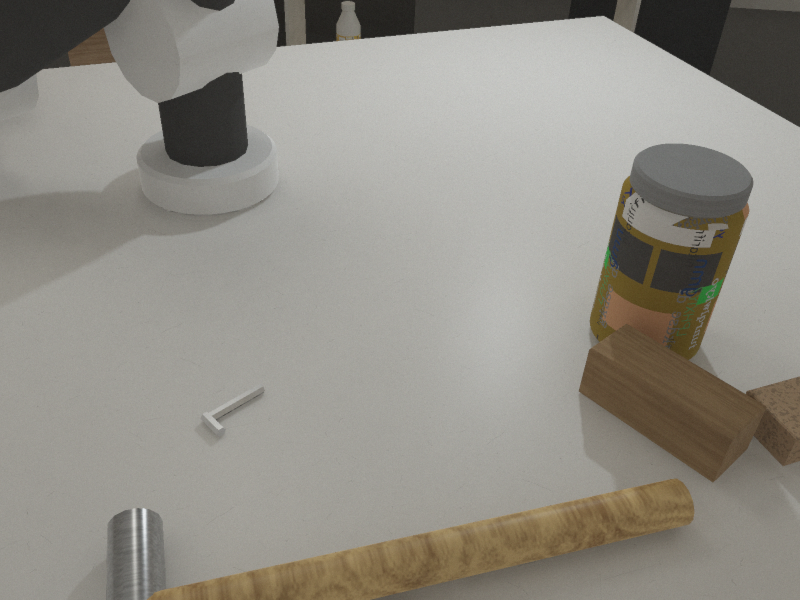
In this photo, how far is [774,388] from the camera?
0.477 m

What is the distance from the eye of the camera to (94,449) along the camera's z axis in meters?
0.449

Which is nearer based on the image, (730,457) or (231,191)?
(730,457)

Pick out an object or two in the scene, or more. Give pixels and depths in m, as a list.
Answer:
- jar [672, 244]: 0.461 m
- block [671, 401]: 0.446 m

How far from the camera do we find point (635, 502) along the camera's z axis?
0.403 meters

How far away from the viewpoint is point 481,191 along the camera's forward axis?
70.3cm

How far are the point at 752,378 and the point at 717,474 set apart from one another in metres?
0.105

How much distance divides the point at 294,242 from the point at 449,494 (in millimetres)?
271

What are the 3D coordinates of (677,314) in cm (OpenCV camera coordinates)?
(17.5, 0.9, 49.0)

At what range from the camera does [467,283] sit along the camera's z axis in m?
0.591

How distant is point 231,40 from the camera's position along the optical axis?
588 millimetres

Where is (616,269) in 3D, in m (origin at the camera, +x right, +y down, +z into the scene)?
(0.139, -0.020, 0.498)

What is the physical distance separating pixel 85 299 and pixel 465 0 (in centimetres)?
295.2

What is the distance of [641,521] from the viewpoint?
401 millimetres

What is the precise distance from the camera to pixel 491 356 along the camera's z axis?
0.527 m

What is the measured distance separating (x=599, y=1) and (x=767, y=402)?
2.393 metres

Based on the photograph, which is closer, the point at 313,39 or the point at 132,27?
the point at 132,27
